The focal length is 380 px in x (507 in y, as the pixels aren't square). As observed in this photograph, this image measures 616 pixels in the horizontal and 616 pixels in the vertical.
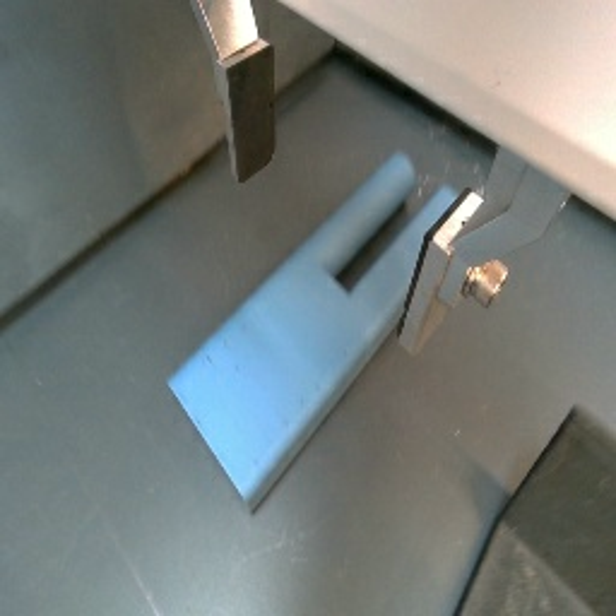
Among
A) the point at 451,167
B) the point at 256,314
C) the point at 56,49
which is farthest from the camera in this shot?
the point at 451,167

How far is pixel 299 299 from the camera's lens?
0.545 ft

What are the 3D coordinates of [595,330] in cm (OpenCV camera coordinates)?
(14.2, 0.7, 18.0)

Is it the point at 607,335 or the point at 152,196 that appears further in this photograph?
the point at 152,196

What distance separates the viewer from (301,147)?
0.240m

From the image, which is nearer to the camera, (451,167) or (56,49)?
(56,49)

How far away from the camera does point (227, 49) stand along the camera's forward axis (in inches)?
5.10

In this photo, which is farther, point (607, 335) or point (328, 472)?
point (607, 335)

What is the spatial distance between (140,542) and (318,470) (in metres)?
0.072

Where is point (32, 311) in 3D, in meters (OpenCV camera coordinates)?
(-0.136, 0.000, 0.189)

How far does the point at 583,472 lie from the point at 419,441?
5.6 centimetres

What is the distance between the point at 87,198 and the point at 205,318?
80 mm

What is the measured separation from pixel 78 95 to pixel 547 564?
0.843ft

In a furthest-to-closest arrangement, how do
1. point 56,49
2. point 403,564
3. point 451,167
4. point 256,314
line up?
point 451,167
point 56,49
point 256,314
point 403,564

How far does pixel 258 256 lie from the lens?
20.2 centimetres

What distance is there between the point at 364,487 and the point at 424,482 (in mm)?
24

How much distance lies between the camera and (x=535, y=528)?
0.434ft

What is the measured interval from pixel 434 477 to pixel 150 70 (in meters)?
0.212

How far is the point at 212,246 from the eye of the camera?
0.206 meters

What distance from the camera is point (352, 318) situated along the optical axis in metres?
0.161

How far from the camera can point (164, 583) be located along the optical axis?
137 mm

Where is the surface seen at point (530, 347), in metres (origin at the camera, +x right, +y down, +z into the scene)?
(0.109, 0.013, 0.177)

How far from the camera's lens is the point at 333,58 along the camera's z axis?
0.926ft
